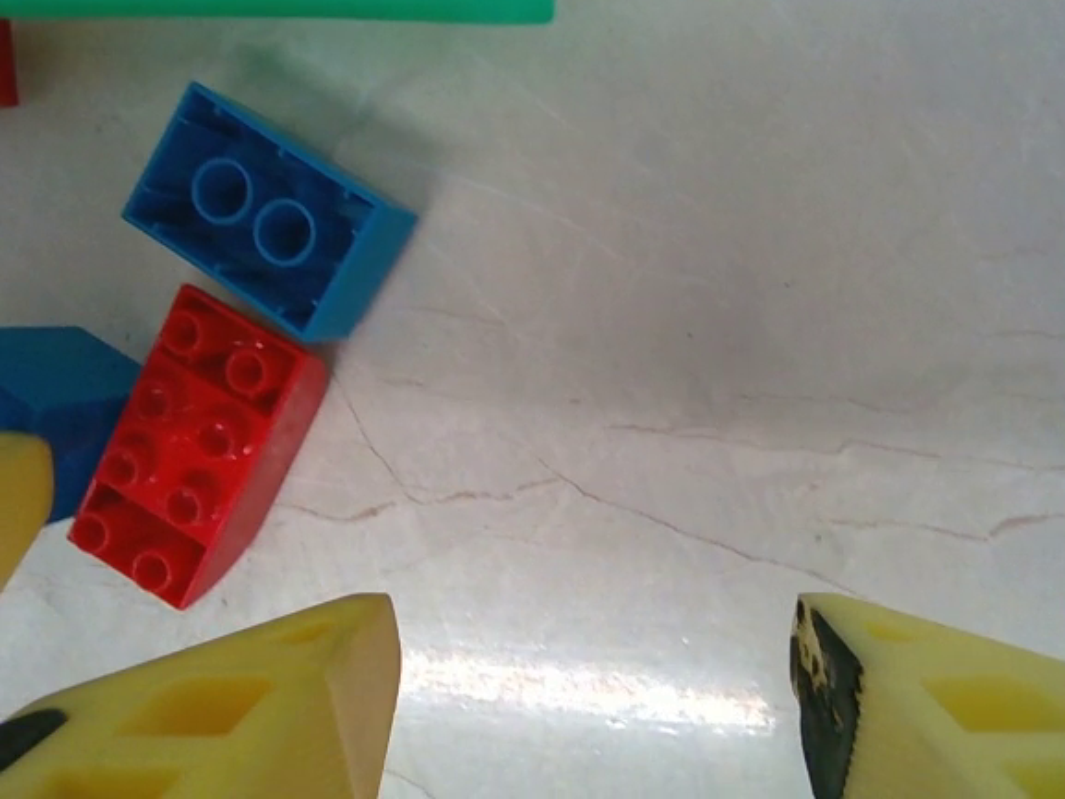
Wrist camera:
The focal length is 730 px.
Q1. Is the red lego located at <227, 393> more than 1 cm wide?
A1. yes

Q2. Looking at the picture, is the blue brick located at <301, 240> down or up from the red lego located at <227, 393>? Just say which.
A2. up

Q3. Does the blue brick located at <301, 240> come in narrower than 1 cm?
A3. no

